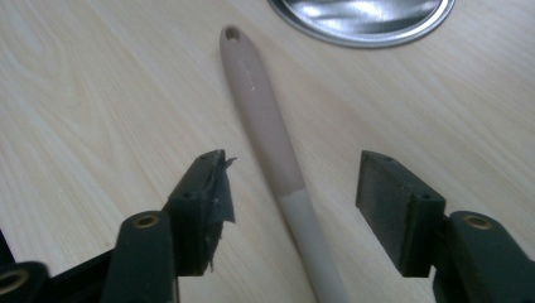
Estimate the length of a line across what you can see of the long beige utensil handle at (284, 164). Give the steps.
True span: about 2.0 cm
Endpoints: (263, 173), (297, 160)
Apparent span = sqrt((297 - 263)^2 + (173 - 160)^2) = 36 px
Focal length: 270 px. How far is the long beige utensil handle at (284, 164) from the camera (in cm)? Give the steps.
Distance = focal length * true span / apparent span = 270 * 2.0 / 36 = 15.0 cm
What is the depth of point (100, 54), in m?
0.185
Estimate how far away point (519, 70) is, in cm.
17.8
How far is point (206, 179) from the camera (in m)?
0.077
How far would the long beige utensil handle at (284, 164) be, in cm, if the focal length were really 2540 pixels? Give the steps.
Distance = focal length * true span / apparent span = 2540 * 2.0 / 36 = 141.1 cm
